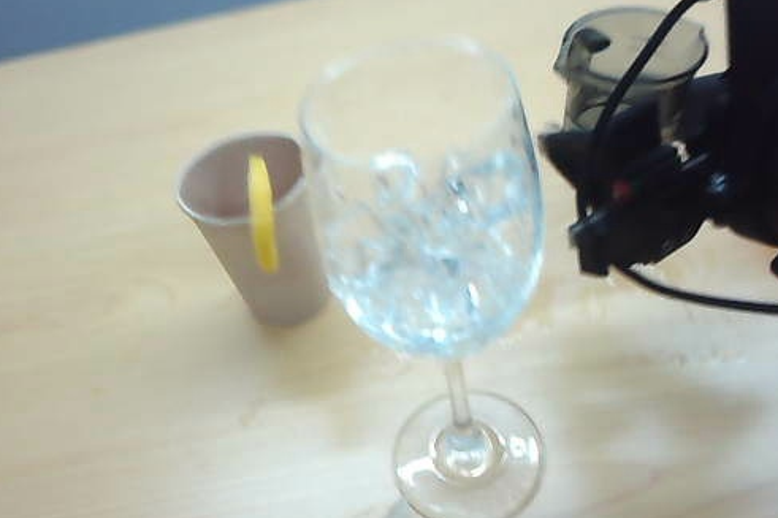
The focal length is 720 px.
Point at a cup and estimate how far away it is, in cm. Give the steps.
Pixel: (284, 298)
Edge pixels: (231, 136), (268, 323)
Size in the image = √((268 − 231)² + (323 − 136)²) = 191 px
Real size ≈ 10.9 cm
Distance = focal length × real size / size in the image = 720 × 10.9 / 191 = 41.1 cm
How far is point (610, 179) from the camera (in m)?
0.259
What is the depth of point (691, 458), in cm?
33.5
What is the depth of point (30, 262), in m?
0.511
